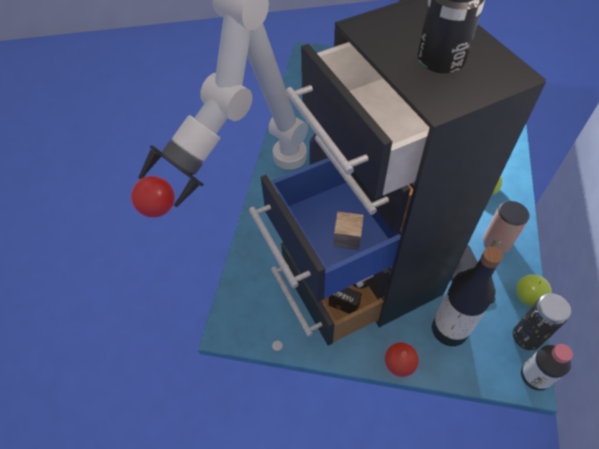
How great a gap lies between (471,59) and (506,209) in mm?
509

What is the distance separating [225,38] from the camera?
34.41 inches

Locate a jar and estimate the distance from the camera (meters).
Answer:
(541,322), 0.895 meters

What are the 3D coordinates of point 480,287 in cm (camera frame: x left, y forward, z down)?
(-30.6, 82.6, 10.6)

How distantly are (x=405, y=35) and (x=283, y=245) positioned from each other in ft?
1.644

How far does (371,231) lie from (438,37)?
39.1 centimetres

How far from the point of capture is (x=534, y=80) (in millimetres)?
599

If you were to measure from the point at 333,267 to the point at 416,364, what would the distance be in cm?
32.6

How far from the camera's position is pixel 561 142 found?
226.2 centimetres

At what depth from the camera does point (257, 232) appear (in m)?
1.175

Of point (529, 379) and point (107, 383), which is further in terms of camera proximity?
point (107, 383)

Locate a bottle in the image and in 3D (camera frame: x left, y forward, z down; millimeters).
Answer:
[546,366], at (-444, 876, 255)

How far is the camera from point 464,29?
555 mm

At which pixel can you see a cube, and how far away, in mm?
[348, 231], 830 mm

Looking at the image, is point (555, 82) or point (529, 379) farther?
point (555, 82)

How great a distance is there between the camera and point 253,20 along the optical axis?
860 millimetres

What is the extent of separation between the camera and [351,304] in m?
0.995

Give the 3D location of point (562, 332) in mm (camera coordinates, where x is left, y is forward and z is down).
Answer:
(-871, 1613, 358)

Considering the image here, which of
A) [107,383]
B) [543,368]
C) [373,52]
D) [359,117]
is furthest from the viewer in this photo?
[107,383]

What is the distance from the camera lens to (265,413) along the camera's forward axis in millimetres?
1604

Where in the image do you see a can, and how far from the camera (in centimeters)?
[506,225], 103.8 centimeters
